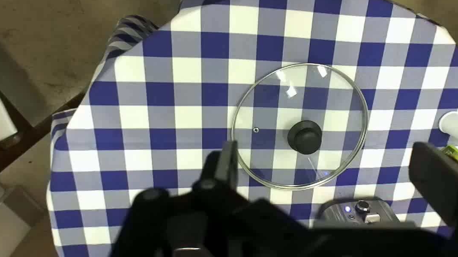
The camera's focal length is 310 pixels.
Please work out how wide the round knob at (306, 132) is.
2 in, roughly.

